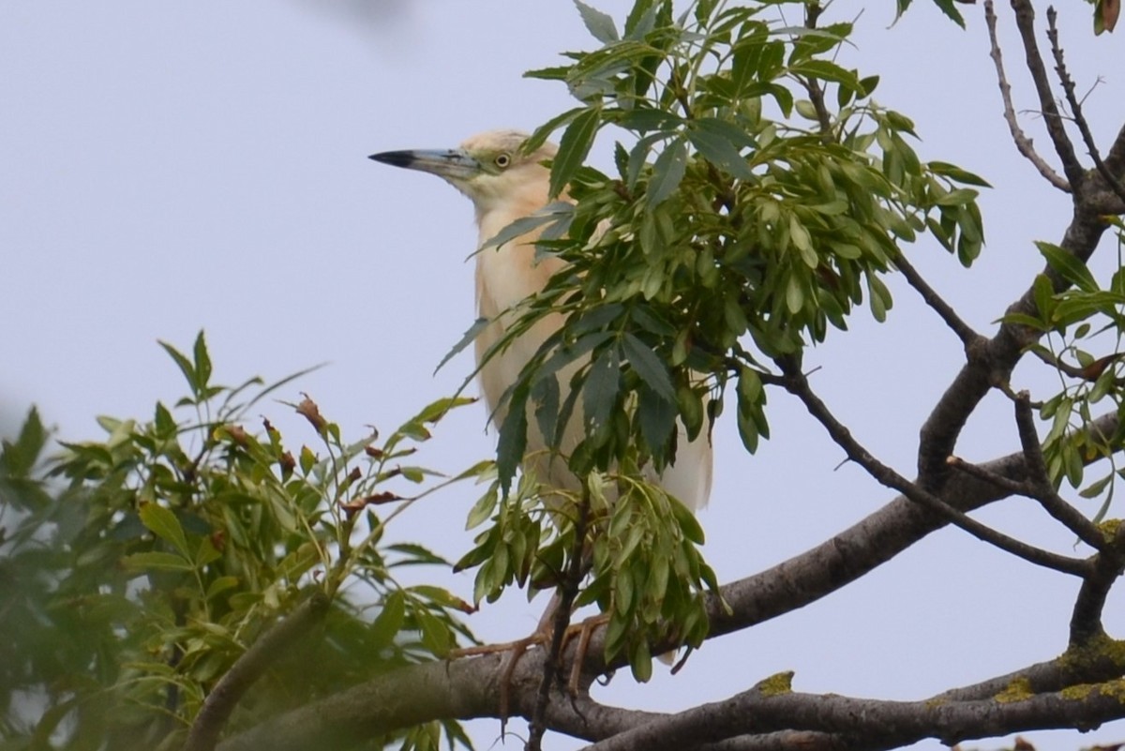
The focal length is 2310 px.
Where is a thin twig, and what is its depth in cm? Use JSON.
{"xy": [913, 489], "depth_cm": 167.9}
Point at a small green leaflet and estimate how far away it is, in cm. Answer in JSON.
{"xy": [574, 148], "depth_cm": 153.0}
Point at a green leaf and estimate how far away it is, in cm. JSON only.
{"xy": [512, 438], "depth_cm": 159.4}
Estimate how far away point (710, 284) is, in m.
1.556
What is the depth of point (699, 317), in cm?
160.0
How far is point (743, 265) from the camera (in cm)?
156.5
